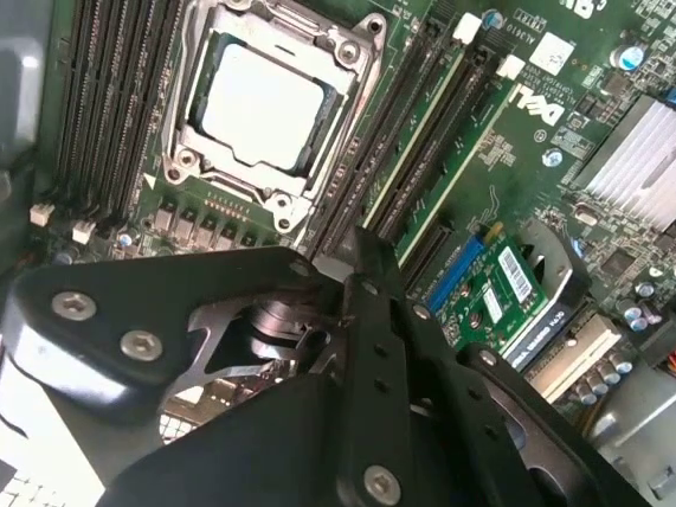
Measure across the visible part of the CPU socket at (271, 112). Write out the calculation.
True span ≈ 7.9 cm
Endpoints: (170, 93), (353, 128)
Apparent span = √((353 - 170)² + (128 - 93)²) = 186 px
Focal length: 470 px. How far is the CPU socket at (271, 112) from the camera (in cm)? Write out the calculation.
Depth = focal length · true span / apparent span = 470 · 7.9 / 186 = 20.0 cm
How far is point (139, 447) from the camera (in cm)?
7.3
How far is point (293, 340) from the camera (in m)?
0.115
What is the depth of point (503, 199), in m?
0.215
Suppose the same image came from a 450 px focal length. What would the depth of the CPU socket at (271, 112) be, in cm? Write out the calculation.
Depth = focal length · true span / apparent span = 450 · 7.9 / 186 = 19.1 cm
